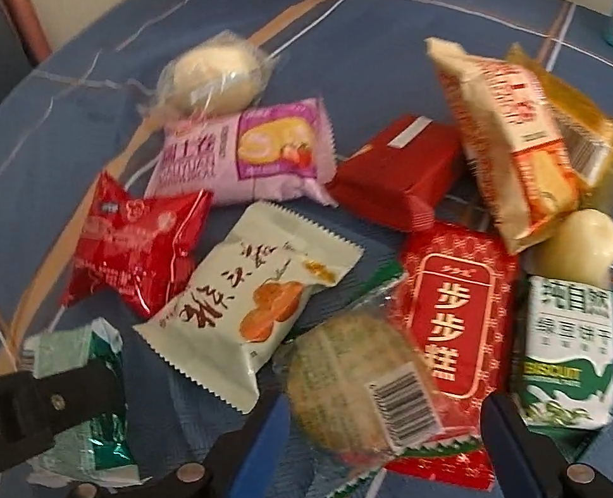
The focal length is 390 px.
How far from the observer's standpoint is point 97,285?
17.3cm

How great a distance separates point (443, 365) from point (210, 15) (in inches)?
15.99

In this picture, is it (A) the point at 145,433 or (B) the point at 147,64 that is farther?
(B) the point at 147,64

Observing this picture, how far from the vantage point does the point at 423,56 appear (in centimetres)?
25.6

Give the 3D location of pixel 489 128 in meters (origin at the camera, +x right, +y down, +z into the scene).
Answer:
(0.073, -0.052, 0.143)

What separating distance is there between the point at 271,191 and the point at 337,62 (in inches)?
5.33

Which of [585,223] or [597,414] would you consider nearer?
[597,414]

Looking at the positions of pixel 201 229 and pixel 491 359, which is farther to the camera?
pixel 201 229

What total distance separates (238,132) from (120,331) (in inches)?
4.44

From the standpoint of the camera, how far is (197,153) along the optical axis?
0.187 m

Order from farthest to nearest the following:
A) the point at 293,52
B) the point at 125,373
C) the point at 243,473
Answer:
1. the point at 293,52
2. the point at 125,373
3. the point at 243,473

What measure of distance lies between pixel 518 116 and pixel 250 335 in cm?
14.1

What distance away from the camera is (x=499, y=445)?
0.077 metres

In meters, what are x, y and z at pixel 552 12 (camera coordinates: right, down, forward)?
(0.241, -0.266, 0.296)

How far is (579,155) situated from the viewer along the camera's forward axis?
0.150m

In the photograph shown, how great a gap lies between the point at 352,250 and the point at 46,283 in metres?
0.190

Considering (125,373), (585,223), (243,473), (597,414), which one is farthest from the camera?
(125,373)

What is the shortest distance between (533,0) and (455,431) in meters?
0.445

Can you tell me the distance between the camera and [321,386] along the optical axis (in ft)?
0.419

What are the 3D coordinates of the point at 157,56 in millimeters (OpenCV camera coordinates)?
(-150, -185, 324)

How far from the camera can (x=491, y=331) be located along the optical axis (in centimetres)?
13.8

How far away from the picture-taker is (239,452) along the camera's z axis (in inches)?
3.16

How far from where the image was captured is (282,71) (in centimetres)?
26.8
